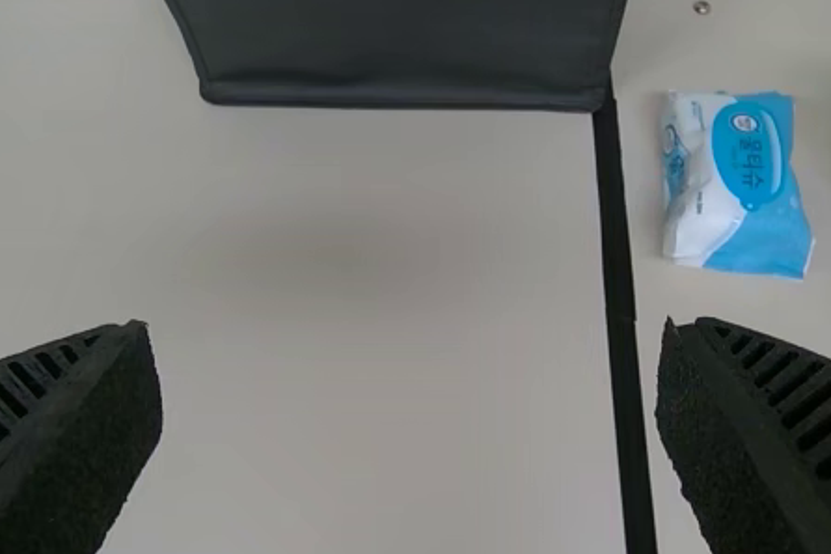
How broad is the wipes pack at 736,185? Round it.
9 centimeters.
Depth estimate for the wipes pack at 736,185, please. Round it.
45 centimeters.
